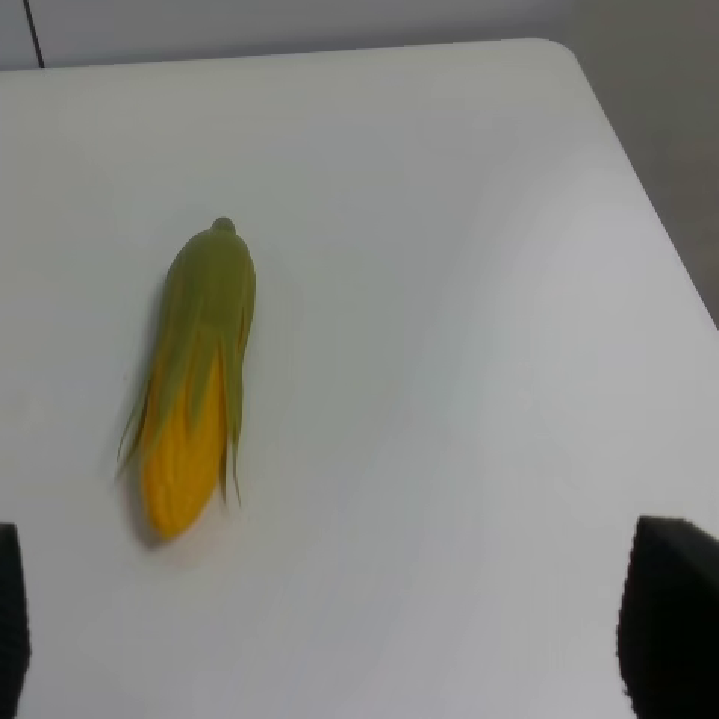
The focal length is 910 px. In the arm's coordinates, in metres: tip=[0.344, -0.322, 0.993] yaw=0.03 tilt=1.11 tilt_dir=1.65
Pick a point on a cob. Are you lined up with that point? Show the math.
Cob: pixel (194, 379)
Going straight down, the gripper lands: below the image
Error right in the image ≈ -0.075 m
Error up in the image ≈ 0.220 m
Image right, in the arm's axes = (cos(yaw), sin(yaw)) = (cos(0.03), sin(0.03)) = (1.000, 0.030)
Image up, in the arm's axes = (-sin(yaw), cos(yaw)) = (-0.030, 1.000)
Move = error right × image right + error up × image up = -0.075 × (1.000, 0.030) + 0.220 × (-0.030, 1.000) = (-0.082, 0.218) m
Target = tip + move = (0.344, -0.322) + (-0.082, 0.218) = (0.262, -0.104) m
Distance to move = √((-0.082)² + 0.218²) = 0.233 m
Lined up (within 0.02 m)? 0.233 ≥ 0.02, so no
